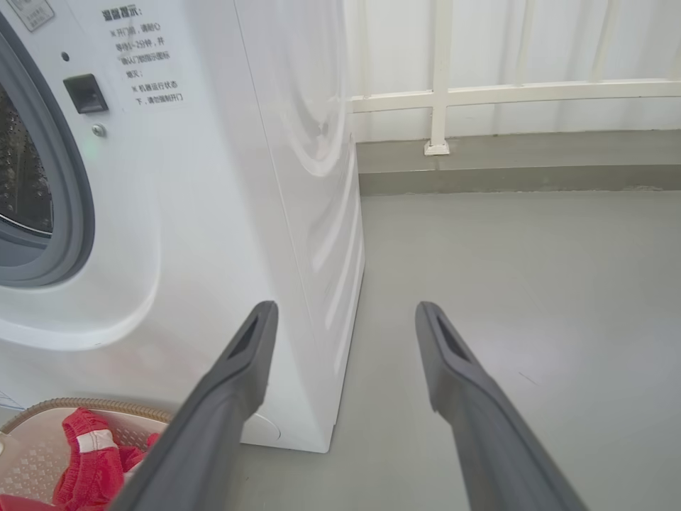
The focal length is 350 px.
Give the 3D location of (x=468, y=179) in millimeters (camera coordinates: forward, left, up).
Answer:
(1058, -378, 224)

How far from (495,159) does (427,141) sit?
23.3cm

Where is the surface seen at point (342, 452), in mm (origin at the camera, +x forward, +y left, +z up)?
(485, -3, -288)

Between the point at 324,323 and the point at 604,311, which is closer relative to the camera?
the point at 324,323

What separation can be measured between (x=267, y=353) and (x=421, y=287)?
0.702m

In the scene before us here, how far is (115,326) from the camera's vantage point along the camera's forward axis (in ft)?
1.193

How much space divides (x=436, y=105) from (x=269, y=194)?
98.7cm

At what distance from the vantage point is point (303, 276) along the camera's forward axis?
35.2 cm

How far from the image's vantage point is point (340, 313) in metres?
0.548

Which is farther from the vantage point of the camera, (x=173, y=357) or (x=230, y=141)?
(x=173, y=357)

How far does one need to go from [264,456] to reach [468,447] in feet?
1.682

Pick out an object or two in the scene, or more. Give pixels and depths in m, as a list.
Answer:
- smooth grey floor [590,284]: 0.718 m
- low grey ledge [555,152]: 1.075 m
- pale ribbed wall [590,35]: 1.004 m
- white railing [562,89]: 1.036 m

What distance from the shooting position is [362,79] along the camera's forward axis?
3.807 feet

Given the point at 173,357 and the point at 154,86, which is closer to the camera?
the point at 154,86

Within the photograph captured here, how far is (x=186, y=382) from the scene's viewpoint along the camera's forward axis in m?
0.388

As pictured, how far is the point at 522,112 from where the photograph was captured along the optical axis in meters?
1.201

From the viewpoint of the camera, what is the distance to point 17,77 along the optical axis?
0.740 ft

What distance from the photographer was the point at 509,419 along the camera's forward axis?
0.067 meters
